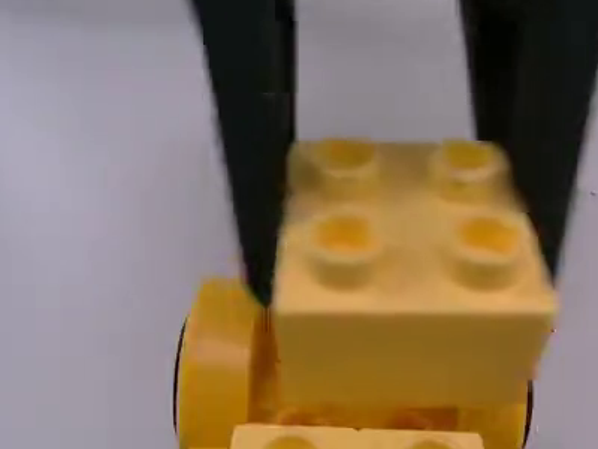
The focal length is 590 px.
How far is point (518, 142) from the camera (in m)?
0.079
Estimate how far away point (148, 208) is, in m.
0.164
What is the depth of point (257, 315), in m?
0.094
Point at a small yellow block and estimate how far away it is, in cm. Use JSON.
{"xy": [414, 277], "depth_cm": 7.4}
